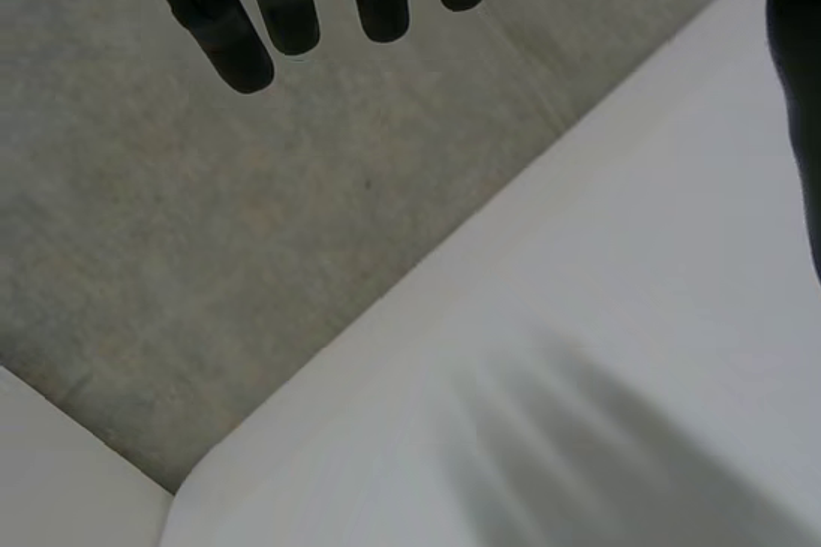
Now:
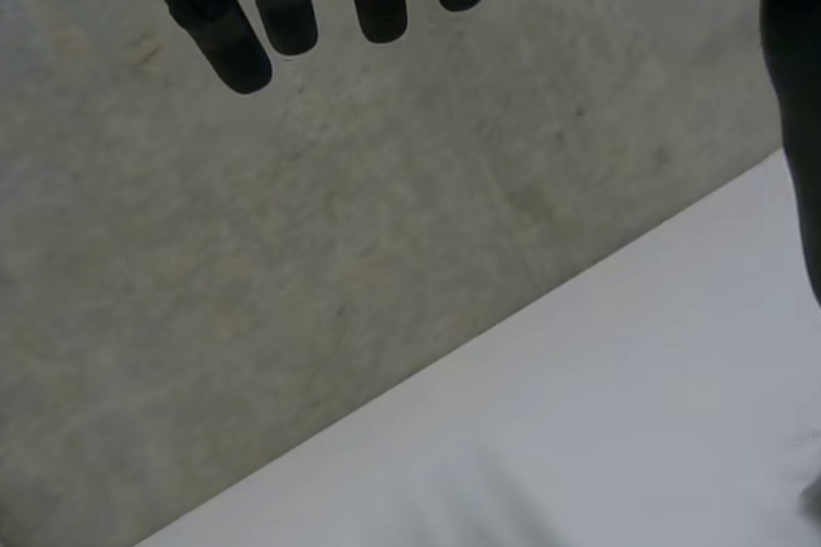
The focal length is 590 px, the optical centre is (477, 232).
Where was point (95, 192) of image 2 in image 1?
[98, 107]
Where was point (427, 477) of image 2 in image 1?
[491, 306]
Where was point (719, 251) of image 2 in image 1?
[738, 45]
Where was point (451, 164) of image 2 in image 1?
[447, 13]
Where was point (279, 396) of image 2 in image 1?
[328, 275]
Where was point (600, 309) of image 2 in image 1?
[625, 128]
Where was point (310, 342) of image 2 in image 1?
[346, 219]
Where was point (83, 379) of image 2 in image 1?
[140, 292]
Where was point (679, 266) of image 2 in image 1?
[698, 69]
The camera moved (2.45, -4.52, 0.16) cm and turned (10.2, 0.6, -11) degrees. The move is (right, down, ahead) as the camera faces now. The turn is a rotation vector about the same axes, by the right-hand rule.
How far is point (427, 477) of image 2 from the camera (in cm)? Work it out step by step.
In image 1: (491, 306)
Lens distortion: small
Corrected for the turn = (491, 306) rotated by (-10.2, -0.6, 11) degrees = (460, 416)
Disparity in y = 416 − 477 = -61 px
Pixels from centre = 416 − 232 = 184 px
Depth = (focal length × move down − pixels from centre × move ahead) ÷ disparity = (590 × (-4.52) − 184 × 0.16) ÷ (-61) = (-2666.8 − 29.44) ÷ (-61) = -2696.24 ÷ (-61) = 44.2 cm
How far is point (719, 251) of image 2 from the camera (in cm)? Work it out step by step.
In image 1: (738, 45)
Lens distortion: small
Corrected for the turn = (738, 45) rotated by (-10.2, -0.6, 11) degrees = (742, 205)
Disparity in y = 205 − 251 = -46 px
Pixels from centre = 205 − 232 = -27 px
Depth = (focal length × move down − pixels from centre × move ahead) ÷ disparity = (590 × (-4.52) − (-27) × 0.16) ÷ (-46) = (-2666.8 − (-4.32)) ÷ (-46) = -2662.48 ÷ (-46) = 57.9 cm
